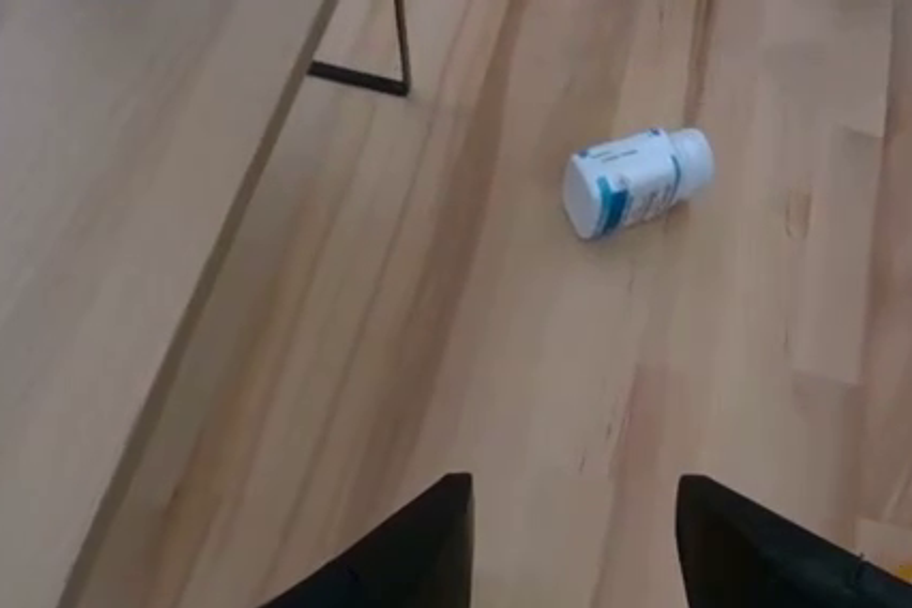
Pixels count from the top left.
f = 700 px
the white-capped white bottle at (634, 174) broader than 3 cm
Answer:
Yes
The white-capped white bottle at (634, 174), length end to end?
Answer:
My estimate is 9.1 cm.
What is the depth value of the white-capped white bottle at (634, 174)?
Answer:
About 39.2 cm.
